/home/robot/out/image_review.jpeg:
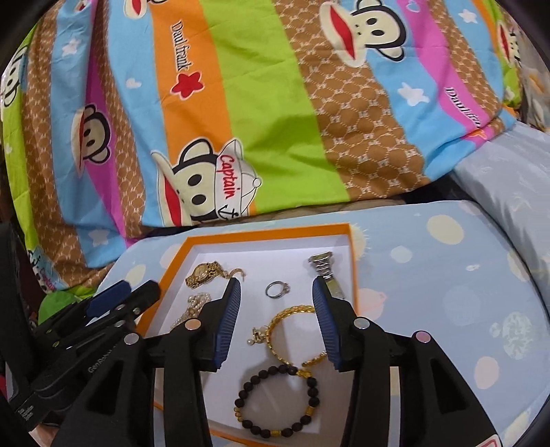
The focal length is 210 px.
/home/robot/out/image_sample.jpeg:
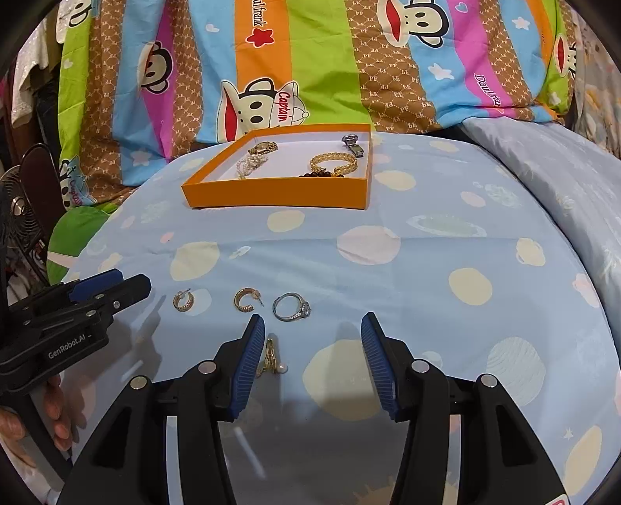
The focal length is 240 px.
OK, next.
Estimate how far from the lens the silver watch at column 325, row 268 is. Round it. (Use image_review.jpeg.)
20 centimetres
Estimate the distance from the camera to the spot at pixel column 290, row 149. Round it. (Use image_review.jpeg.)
35 centimetres
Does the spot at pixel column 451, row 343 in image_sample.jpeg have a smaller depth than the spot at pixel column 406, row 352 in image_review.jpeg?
no
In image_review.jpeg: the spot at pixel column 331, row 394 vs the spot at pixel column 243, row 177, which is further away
the spot at pixel column 243, row 177
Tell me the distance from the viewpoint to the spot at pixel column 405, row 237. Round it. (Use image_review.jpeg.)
21 centimetres
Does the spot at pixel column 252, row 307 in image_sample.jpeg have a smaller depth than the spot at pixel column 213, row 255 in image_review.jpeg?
yes
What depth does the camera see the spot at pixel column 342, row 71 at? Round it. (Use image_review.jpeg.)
30 centimetres
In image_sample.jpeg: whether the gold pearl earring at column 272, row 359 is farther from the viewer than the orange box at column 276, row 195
no
